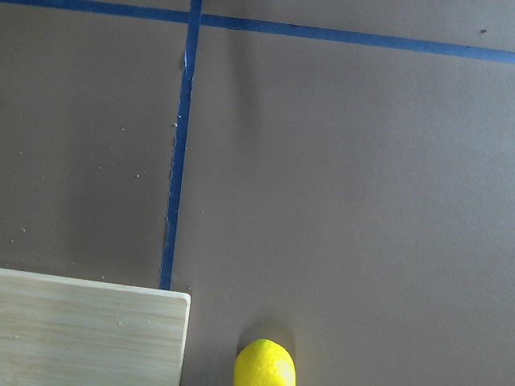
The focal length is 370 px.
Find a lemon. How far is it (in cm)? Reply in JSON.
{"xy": [263, 363], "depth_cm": 29.5}
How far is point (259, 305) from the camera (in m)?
0.334
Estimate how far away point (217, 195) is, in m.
0.333
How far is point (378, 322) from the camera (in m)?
0.337
